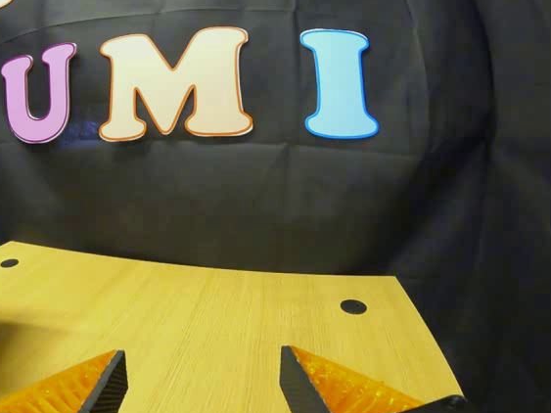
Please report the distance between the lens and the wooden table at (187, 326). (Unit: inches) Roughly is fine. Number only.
20

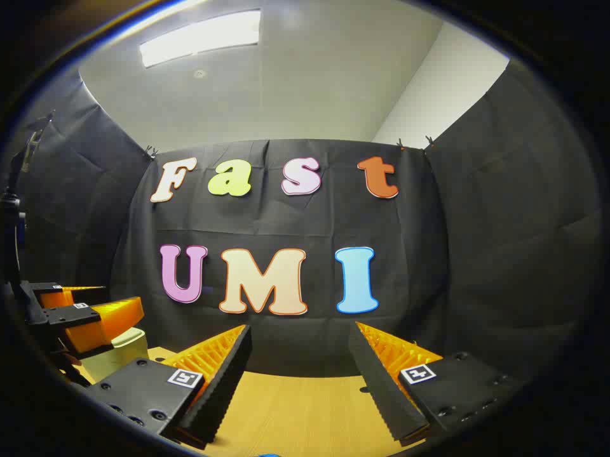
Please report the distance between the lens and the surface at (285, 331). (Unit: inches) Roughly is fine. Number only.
28

